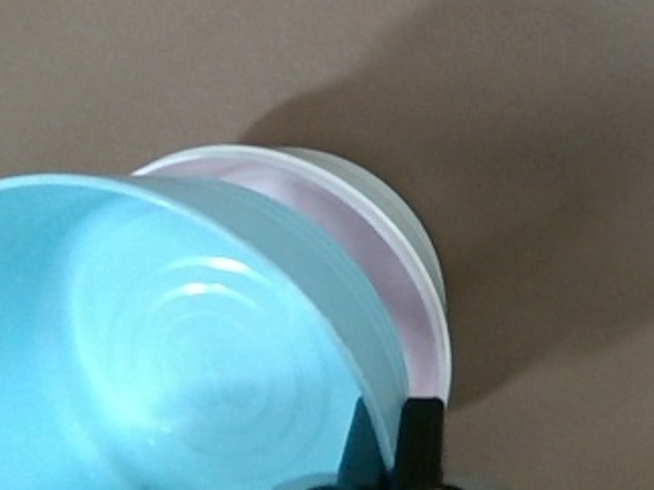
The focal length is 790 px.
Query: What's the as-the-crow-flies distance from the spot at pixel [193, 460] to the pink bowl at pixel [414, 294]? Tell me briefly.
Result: That's roughly 7 cm.
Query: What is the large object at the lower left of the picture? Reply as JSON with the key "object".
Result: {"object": "light blue bowl"}
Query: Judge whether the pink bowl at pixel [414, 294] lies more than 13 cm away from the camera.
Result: yes
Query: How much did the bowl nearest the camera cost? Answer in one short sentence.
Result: The photo doesn't show what the bowl cost, so I can't tell.
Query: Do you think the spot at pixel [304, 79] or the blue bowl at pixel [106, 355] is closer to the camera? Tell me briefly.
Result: It looks like the blue bowl at pixel [106, 355] is nearer.
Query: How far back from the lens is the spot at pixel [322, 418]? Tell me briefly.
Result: That's 21 cm.
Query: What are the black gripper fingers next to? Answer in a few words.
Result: the rim of the nearest bowl
